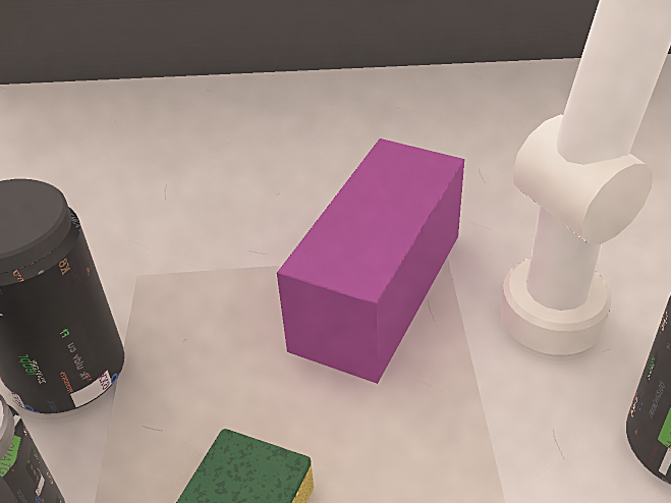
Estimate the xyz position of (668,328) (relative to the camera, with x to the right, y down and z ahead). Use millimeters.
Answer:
(194, 45, 446)

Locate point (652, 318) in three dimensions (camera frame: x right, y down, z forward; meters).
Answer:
(0.251, 0.053, 0.609)

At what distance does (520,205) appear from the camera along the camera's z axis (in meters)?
0.72

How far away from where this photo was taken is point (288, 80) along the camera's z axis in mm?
900

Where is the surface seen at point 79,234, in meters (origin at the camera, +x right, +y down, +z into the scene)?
(-0.164, -0.011, 0.510)

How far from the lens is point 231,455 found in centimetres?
49.6

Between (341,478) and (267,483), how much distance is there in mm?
61

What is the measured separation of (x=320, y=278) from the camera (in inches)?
21.10

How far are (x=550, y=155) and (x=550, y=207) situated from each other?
0.113 ft

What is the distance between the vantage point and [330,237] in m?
0.57

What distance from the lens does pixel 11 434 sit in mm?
435

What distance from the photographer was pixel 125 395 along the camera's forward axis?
0.58 meters

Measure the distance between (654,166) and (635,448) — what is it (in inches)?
13.52

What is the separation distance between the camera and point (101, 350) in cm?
55.5

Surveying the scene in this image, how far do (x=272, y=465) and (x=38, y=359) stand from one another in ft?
0.56

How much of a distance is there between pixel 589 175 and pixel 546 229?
63mm

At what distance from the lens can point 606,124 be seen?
47.0 centimetres
